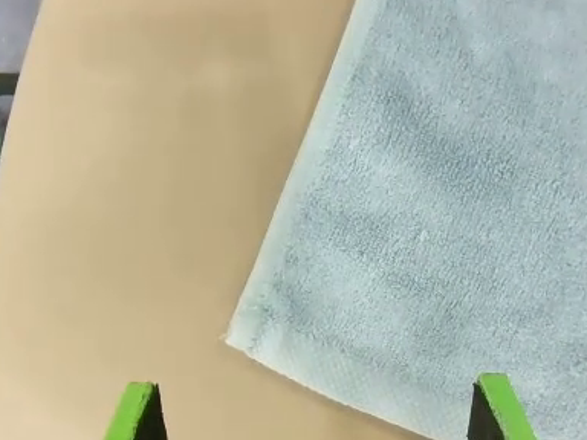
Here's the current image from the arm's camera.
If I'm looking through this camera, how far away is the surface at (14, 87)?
Roughly 39.3 in from the viewpoint.
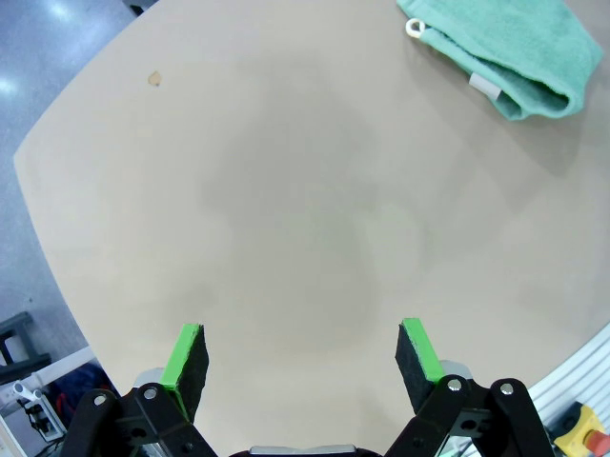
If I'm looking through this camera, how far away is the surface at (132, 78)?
Roughly 12.9 in from the viewpoint.
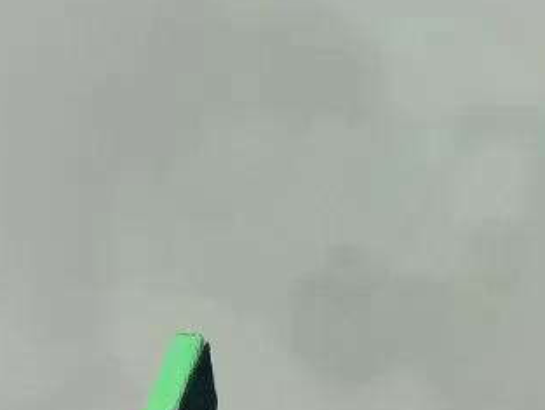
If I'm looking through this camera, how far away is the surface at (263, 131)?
Roughly 10.4 in from the viewpoint.
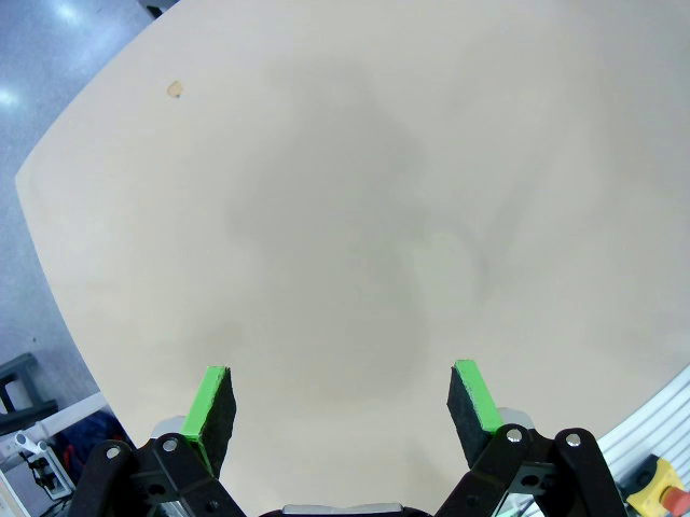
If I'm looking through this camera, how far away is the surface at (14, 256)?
Roughly 54.3 in from the viewpoint.
